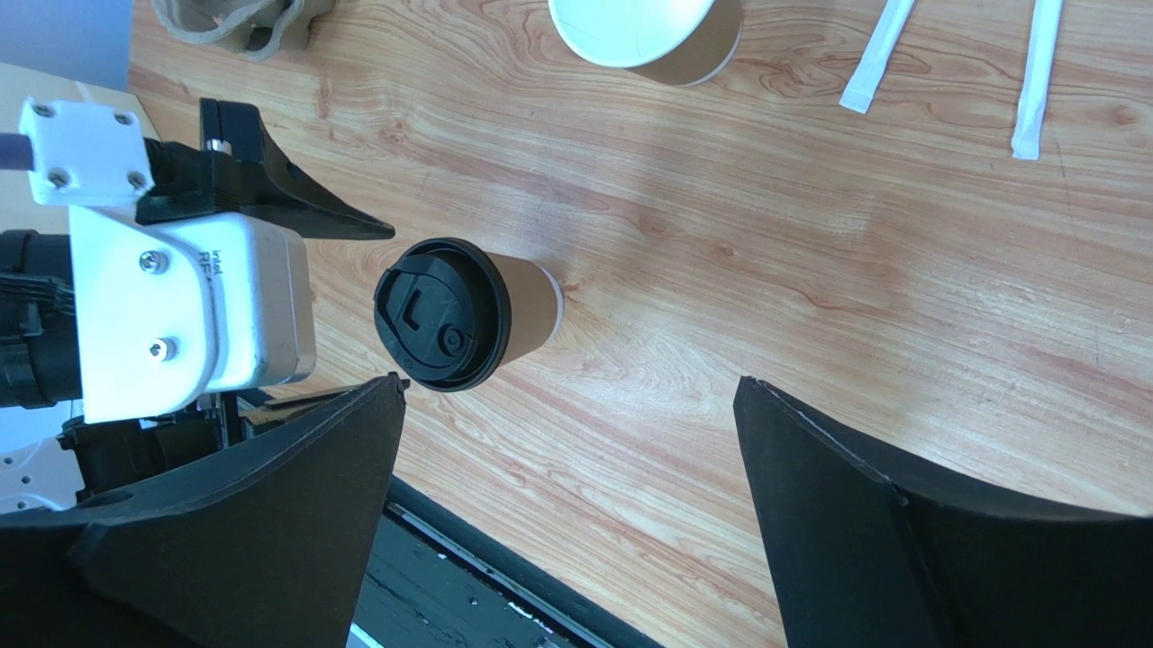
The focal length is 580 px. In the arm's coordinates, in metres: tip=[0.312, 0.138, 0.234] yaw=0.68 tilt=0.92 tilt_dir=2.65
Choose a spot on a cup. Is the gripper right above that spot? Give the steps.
Cup: pixel (670, 39)
Where the gripper would land: (739, 331)
Error right in the picture ≈ -0.012 m
Error up in the picture ≈ 0.137 m
Picture right, in the arm's axes = (cos(yaw), sin(yaw)) = (cos(0.68), sin(0.68)) = (0.778, 0.629)
Picture up, in the arm's axes = (-sin(yaw), cos(yaw)) = (-0.629, 0.778)
Move = error right · picture right + error up · picture up = -0.012 · (0.778, 0.629) + 0.137 · (-0.629, 0.778) = (-0.096, 0.099) m
Goal = tip + move = (0.312, 0.138) + (-0.096, 0.099) = (0.216, 0.237) m
Length of the move = √((-0.096)² + 0.099²) = 0.138 m
Lined up (within 0.02 m)? 0.138 ≥ 0.02, so no
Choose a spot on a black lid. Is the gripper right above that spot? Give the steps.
Black lid: pixel (442, 293)
Where the gripper would land: (739, 331)
Error right in the picture ≈ -0.138 m
Error up in the picture ≈ 0.023 m
Picture right, in the arm's axes = (cos(yaw), sin(yaw)) = (cos(0.68), sin(0.68)) = (0.778, 0.629)
Picture up, in the arm's axes = (-sin(yaw), cos(yaw)) = (-0.629, 0.778)
Move = error right · picture right + error up · picture up = -0.138 · (0.778, 0.629) + 0.023 · (-0.629, 0.778) = (-0.122, -0.069) m
Goal = tip + move = (0.312, 0.138) + (-0.122, -0.069) = (0.190, 0.069) m
Length of the move = √((-0.122)² + (-0.069)²) = 0.140 m
Lined up (within 0.02 m)? 0.140 ≥ 0.02, so no
